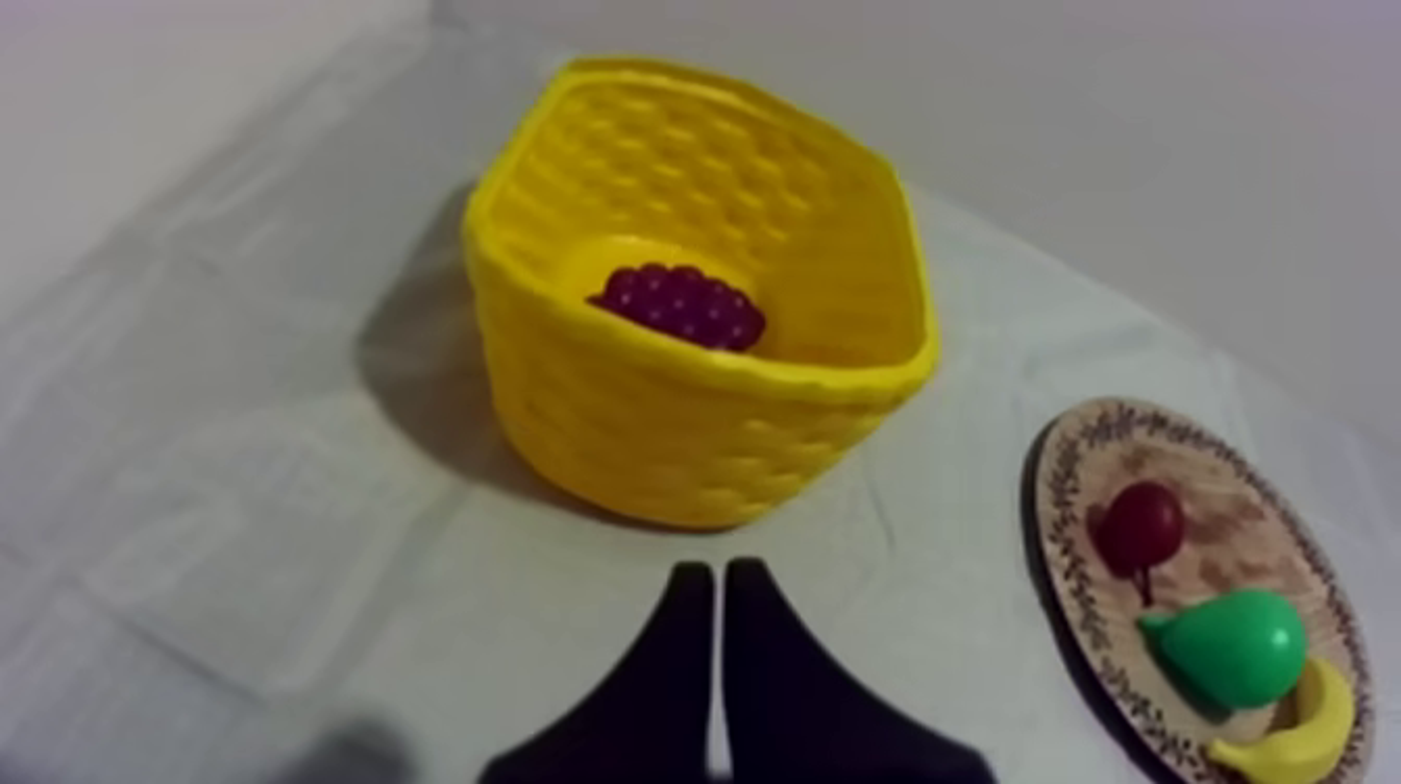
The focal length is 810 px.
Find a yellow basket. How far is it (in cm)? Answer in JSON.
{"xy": [689, 426], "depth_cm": 28.7}
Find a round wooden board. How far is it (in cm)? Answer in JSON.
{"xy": [1231, 503], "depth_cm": 48.3}
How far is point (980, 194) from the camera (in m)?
0.650
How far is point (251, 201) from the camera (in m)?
0.429
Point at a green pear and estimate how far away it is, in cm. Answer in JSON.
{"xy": [1231, 647], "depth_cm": 33.2}
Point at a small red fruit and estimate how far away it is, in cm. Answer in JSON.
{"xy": [1139, 528], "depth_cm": 39.4}
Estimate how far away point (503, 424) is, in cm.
34.3
